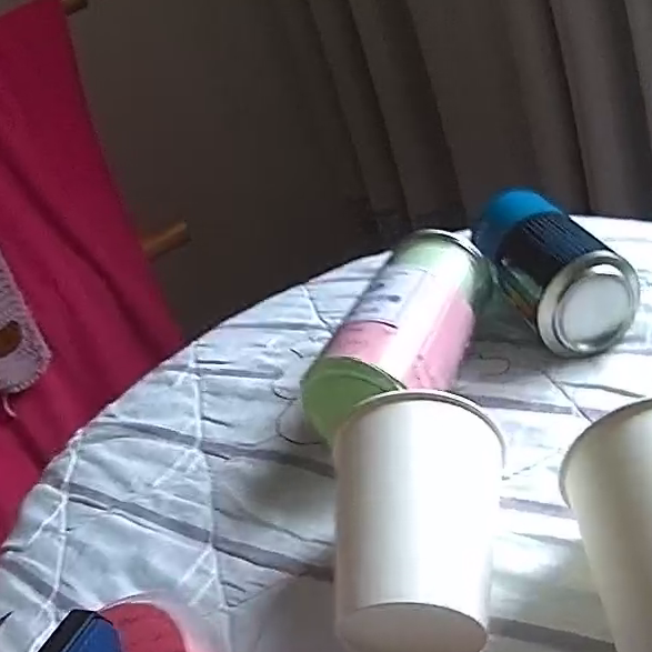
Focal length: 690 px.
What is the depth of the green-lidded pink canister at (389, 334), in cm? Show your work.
True size ~ 6.5 cm
Edge pixels: (351, 307), (455, 380)
Size in pixels = sqrt((455 - 351)**2 + (380 - 307)**2) = 127 px
Depth = focal length * true size / size in pixels = 690 * 6.5 / 127 = 35.3 cm
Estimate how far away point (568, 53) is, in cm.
81.3
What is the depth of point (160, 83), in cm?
123.1
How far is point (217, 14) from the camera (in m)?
1.245
